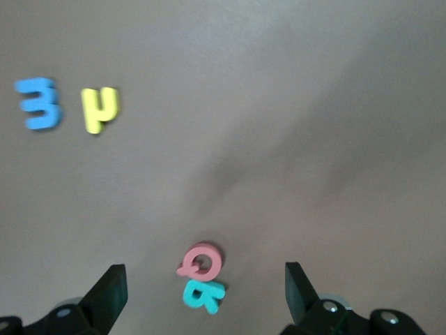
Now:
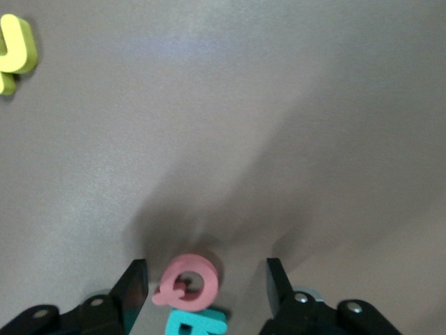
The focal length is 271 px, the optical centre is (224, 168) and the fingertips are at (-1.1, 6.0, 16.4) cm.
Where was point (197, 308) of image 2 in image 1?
[206, 279]
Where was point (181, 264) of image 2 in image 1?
[198, 249]
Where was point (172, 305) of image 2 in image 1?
[189, 276]
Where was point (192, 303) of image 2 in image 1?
[203, 276]
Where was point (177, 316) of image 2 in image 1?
[192, 284]
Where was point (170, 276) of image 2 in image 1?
[189, 257]
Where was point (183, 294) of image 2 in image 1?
[197, 269]
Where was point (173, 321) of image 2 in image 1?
[189, 287]
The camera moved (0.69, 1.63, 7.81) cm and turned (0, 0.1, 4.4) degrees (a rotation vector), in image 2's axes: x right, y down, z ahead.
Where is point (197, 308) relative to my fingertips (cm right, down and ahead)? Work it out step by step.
Same point in image 1: (206, 279)
Lens distortion: small
With the camera's turn undone = (206, 279) rotated by (0, -0.1, -4.4) degrees = (214, 280)
Disparity in y = 280 − 308 = -28 px
Pixels from centre = 280 − 168 = 112 px
Depth = (focal length × move down − pixels from centre × move ahead) ÷ disparity = (271 × 1.63 − 112 × 7.81) ÷ (-28) = (441.73 − 874.72) ÷ (-28) = -432.99 ÷ (-28) = 15.5 cm
Right of the camera = (x − centre x) × depth ÷ focal length = (197 − 224) × 15.5 ÷ 271 = -1.5 cm
Down from the camera = (y − centre y) × depth ÷ focal length = (308 − 168) × 15.5 ÷ 271 = 8.0 cm
Offset = (right, down, depth) − fingertips = (-1.5, 8.0, 15.5) − (-1.1, 6.0, 16.4) = (-0.4, 2.0, -0.9) cm
If I closed now, would that point be between the fingertips? no
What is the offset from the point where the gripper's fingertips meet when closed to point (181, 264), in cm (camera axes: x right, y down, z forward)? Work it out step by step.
Same point in image 1: (198, 249)
Lens distortion: small
With the camera's turn undone = (198, 249) rotated by (0, -0.1, -4.4) degrees = (204, 251)
Disparity in x = 204 − 181 = 23 px
Pixels from centre = 204 − 224 = -20 px
Depth = (focal length × move right − pixels from centre × move ahead) ÷ disparity = (271 × 0.69 − (-20) × 7.81) ÷ 23 = (186.99 − (-156.2)) ÷ 23 = 343.19 ÷ 23 = 14.9 cm
Right of the camera = (x − centre x) × depth ÷ focal length = (181 − 224) × 14.9 ÷ 271 = -2.4 cm
Down from the camera = (y − centre y) × depth ÷ focal length = (264 − 168) × 14.9 ÷ 271 = 5.3 cm
Offset = (right, down, depth) − fingertips = (-2.4, 5.3, 14.9) − (-1.1, 6.0, 16.4) = (-1.3, -0.7, -1.5) cm
If I closed now, would that point be between the fingertips? yes
